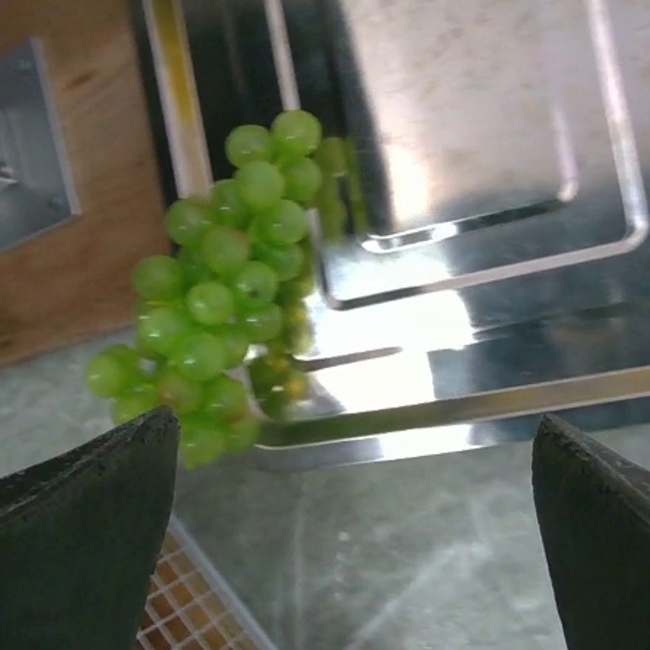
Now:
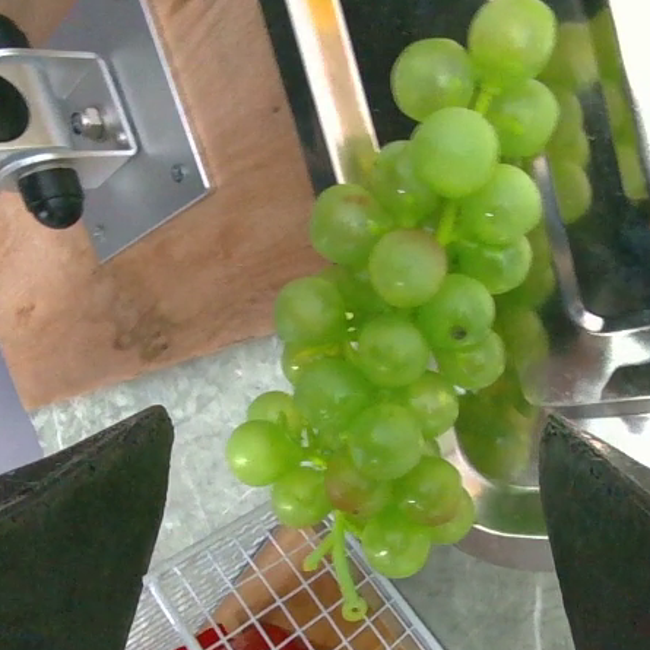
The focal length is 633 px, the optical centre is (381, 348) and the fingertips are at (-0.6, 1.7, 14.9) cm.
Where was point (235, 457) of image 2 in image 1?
[90, 375]
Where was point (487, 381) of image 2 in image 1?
[269, 335]
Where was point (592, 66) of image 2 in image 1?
[343, 165]
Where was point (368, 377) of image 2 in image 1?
[193, 317]
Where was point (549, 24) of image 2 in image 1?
[318, 130]
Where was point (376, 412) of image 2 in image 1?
[196, 337]
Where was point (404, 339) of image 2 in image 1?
[219, 293]
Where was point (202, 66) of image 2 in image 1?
[85, 128]
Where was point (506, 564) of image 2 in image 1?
[275, 473]
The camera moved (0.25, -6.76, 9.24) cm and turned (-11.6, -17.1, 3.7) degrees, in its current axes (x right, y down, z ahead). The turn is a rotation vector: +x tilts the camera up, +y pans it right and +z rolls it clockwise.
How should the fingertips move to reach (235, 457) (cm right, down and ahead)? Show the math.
Same point in image 1: (90, 375)
Lens distortion: small
With the camera's turn undone = (90, 375) rotated by (11.6, 17.1, -3.7) degrees = (294, 260)
Shift in y = 260 − 457 = -197 px
Pixels from centre = 260 − 348 = -88 px
Depth = (focal length × move down − pixels from centre × move ahead) ÷ shift = (633 × (-6.76) − (-88) × 9.24) ÷ (-197) = (-4279.08 − (-813.12)) ÷ (-197) = -3465.96 ÷ (-197) = 17.6 cm
Right of the camera = (x − centre x) × depth ÷ focal length = (235 − 381) × 17.6 ÷ 633 = -4.1 cm
Down from the camera = (y − centre y) × depth ÷ focal length = (457 − 348) × 17.6 ÷ 633 = 3.0 cm
Offset = (right, down, depth) − fingertips = (-4.1, 3.0, 17.6) − (-0.6, 1.7, 14.9) = (-3.5, 1.3, 2.7) cm
Would closing now pinch that exact spot? no
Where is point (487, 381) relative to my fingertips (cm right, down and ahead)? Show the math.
Same point in image 1: (269, 335)
Lens distortion: small
With the camera's turn undone = (269, 335) rotated by (11.6, 17.1, -3.7) degrees = (455, 205)
Shift in y = 205 − 381 = -176 px
Pixels from centre = 205 − 348 = -143 px
Depth = (focal length × move down − pixels from centre × move ahead) ÷ shift = (633 × (-6.76) − (-143) × 9.24) ÷ (-176) = (-4279.08 − (-1321.32)) ÷ (-176) = -2957.76 ÷ (-176) = 16.8 cm
Right of the camera = (x − centre x) × depth ÷ focal length = (487 − 381) × 16.8 ÷ 633 = 2.8 cm
Down from the camera = (y − centre y) × depth ÷ focal length = (381 − 348) × 16.8 ÷ 633 = 0.9 cm
Offset = (right, down, depth) − fingertips = (2.8, 0.9, 16.8) − (-0.6, 1.7, 14.9) = (3.4, -0.8, 1.9) cm
Would closing now pinch that exact spot? no
